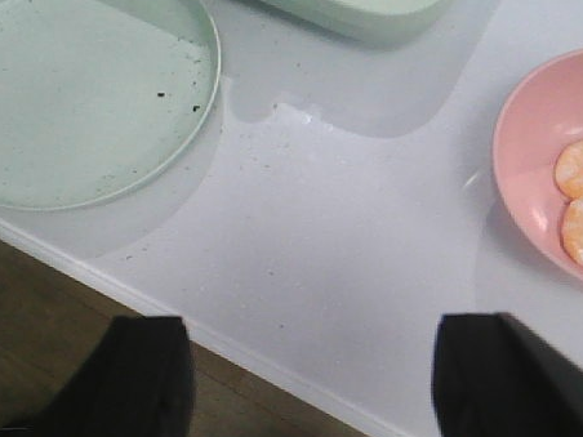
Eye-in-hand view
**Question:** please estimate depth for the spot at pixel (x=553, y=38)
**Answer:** 401 mm

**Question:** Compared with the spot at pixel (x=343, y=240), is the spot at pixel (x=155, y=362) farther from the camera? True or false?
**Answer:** False

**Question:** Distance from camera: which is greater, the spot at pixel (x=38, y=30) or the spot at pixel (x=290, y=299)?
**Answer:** The spot at pixel (x=38, y=30)

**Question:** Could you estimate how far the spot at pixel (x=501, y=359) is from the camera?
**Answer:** 95 mm

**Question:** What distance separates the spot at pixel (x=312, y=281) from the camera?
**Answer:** 349 mm

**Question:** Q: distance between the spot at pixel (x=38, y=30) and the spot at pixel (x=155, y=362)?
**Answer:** 374 mm

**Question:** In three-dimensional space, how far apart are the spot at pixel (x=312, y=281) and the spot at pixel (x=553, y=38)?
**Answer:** 222 mm

